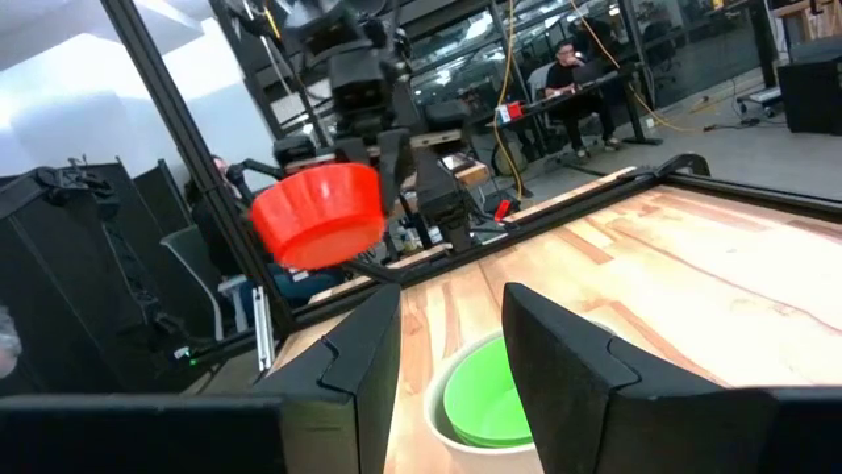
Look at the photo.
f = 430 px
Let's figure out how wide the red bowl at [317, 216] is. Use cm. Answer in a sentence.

Width-wise, the red bowl at [317, 216] comes in at 10.0 cm.

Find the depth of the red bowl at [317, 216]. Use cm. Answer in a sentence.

The red bowl at [317, 216] appears at a camera distance of 32.1 cm.

